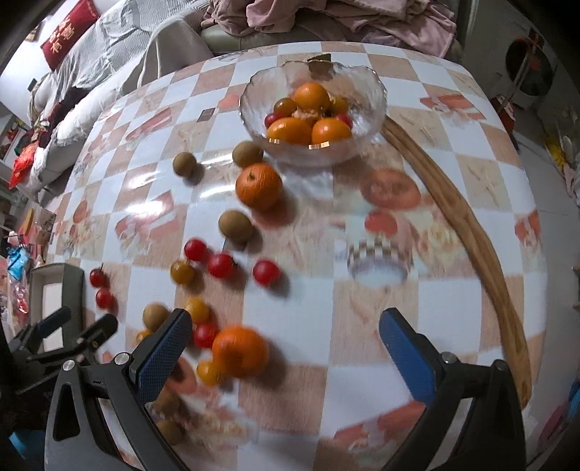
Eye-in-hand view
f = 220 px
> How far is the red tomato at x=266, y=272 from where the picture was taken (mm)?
152 mm
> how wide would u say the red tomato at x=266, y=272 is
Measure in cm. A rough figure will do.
2 cm
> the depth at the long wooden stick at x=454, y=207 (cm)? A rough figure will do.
14 cm
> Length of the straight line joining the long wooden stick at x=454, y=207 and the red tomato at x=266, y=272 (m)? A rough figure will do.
0.16 m
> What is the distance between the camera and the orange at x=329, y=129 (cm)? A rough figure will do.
15 cm
